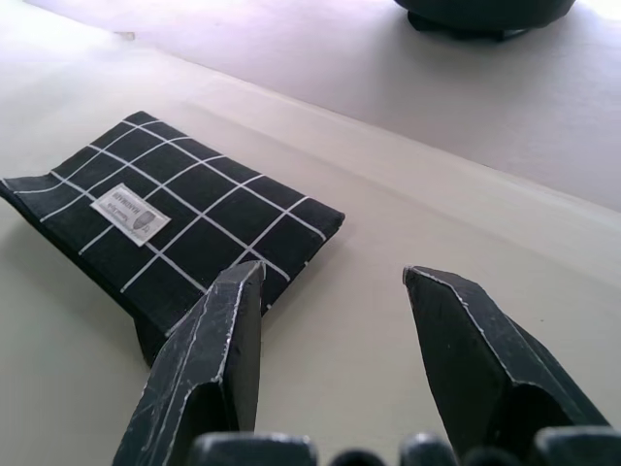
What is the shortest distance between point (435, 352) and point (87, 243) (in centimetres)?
21.0

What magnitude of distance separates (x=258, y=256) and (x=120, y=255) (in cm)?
7.9

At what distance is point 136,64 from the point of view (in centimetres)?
39.1

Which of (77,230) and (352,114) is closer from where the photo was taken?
(77,230)

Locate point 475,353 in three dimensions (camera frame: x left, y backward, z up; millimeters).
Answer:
(-29, -65, -21)

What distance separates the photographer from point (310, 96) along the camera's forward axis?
332 millimetres

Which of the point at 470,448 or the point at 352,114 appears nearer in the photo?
the point at 470,448

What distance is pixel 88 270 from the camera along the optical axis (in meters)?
0.215

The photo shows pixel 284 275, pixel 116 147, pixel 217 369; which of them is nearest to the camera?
pixel 217 369

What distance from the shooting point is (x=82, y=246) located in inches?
8.70

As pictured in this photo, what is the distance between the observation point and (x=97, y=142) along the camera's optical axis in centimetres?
28.4

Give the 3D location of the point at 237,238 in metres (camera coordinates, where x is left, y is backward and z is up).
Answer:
(0.038, -0.215, -0.003)

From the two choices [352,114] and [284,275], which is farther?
[352,114]

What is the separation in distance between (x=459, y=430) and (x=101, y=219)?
0.227 m

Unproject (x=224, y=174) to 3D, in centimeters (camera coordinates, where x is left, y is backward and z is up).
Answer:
(5.3, -25.0, 3.8)

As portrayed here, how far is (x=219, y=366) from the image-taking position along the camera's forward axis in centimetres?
5.8

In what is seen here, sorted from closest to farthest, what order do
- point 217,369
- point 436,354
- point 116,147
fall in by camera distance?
point 217,369
point 436,354
point 116,147

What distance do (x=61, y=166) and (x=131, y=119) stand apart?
2.49 inches

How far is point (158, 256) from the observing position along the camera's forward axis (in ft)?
0.698

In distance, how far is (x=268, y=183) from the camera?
0.243 meters

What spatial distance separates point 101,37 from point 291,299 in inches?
16.18

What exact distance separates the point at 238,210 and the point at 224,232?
0.017m

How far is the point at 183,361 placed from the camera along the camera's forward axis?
0.197 feet
